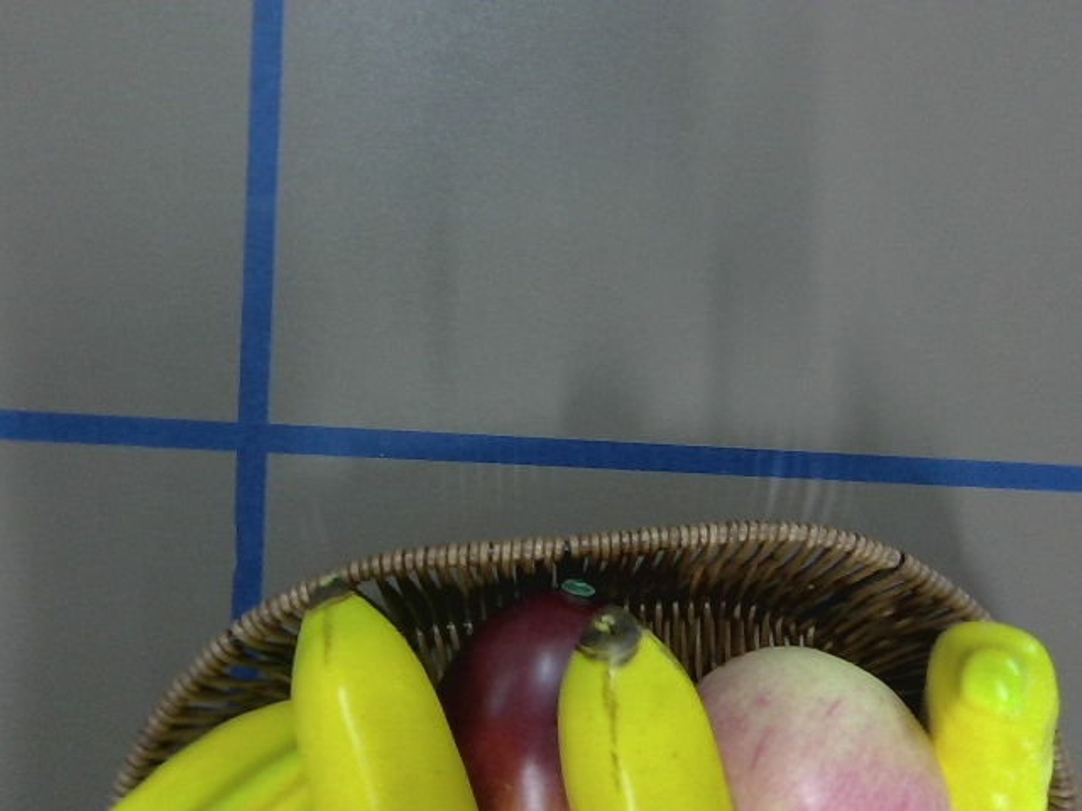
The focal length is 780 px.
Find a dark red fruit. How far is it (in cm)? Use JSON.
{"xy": [497, 691], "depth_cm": 21.1}
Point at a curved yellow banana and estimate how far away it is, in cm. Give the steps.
Position in the image: (633, 725)
Edges: (558, 709), (704, 709)
Span in the image = 704 - 558 = 146 px
True span ~ 3.6 cm
Depth = focal length * true span / span in the image = 780 * 3.6 / 146 = 19.2 cm
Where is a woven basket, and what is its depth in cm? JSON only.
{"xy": [722, 590], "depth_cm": 26.6}
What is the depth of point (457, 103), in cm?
26.4
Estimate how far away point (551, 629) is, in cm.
22.0
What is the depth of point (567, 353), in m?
0.273
